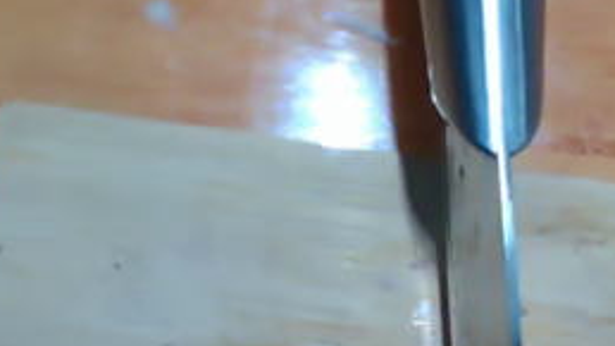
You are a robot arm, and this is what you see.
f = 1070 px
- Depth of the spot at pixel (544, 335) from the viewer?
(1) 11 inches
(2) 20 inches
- 1
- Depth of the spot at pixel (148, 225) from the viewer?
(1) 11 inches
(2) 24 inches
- 1
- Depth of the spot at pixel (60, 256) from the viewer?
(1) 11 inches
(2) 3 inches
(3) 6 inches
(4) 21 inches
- 1
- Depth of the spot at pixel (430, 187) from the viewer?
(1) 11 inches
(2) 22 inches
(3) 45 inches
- 1
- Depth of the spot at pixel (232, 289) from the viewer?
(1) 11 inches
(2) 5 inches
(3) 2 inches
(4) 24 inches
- 1
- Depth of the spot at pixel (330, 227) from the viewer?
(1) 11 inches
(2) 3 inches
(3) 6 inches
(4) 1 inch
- 1
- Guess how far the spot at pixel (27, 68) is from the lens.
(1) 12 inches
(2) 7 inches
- 1
